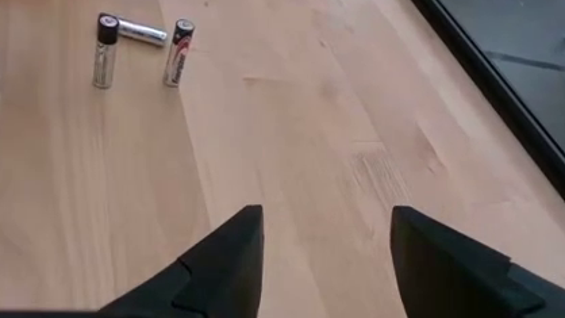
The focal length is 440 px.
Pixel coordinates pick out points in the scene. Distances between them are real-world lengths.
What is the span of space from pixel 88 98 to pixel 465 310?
0.705 feet

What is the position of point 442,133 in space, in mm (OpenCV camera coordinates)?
(122, -20, 331)

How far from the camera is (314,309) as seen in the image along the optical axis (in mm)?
202

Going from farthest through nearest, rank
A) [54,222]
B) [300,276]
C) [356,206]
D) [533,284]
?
[356,206] > [300,276] > [54,222] > [533,284]

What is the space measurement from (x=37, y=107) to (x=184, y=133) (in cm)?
7.3

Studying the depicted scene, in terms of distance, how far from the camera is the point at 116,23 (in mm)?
211

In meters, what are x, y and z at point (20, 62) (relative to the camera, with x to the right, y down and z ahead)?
(-0.138, -0.051, 0.228)

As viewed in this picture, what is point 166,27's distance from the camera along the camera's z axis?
29.0cm

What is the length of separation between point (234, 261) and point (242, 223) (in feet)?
0.058

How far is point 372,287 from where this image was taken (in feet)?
0.725

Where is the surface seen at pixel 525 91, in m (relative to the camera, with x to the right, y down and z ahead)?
(1.217, -0.340, 2.156)

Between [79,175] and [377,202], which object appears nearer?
[79,175]

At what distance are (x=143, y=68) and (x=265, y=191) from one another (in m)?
0.105

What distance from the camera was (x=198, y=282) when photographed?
0.067 metres

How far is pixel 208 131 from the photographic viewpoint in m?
0.246

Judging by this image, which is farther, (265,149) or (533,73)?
(533,73)

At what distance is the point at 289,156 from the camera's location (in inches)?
10.15

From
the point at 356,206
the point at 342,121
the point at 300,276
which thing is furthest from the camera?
the point at 342,121

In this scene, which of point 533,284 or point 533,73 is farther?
point 533,73

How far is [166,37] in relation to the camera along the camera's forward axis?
0.930 feet

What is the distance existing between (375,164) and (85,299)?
182 millimetres

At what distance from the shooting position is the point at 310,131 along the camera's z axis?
27.7 centimetres

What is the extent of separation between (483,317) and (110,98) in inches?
8.57
